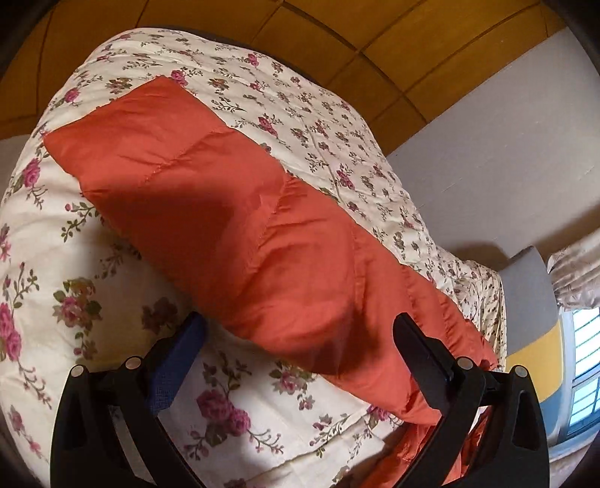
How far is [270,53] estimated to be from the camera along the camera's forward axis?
58.5 cm

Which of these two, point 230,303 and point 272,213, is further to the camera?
point 272,213

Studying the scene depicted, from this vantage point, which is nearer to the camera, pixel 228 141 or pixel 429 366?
pixel 429 366

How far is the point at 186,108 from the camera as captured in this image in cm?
12.2

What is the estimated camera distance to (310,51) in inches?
24.09

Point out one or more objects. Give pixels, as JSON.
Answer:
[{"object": "wooden panelled wall", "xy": [338, 26]}]

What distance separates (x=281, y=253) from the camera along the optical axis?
0.421 feet

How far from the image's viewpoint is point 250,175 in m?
0.137

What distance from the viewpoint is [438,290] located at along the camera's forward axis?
0.768 ft

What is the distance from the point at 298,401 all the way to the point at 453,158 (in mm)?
1525

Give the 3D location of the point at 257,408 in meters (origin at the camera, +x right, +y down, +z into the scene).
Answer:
(-0.023, 0.085, 0.103)

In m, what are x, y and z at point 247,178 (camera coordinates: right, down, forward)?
(-0.032, -0.044, 0.133)

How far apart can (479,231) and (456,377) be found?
1.376m

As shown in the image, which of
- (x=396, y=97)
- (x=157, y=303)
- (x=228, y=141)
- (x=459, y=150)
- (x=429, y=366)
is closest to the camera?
(x=429, y=366)

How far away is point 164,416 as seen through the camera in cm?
7.3

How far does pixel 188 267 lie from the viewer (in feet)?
0.338

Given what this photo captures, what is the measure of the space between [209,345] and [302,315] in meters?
0.051

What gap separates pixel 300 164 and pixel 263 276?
16.4 cm
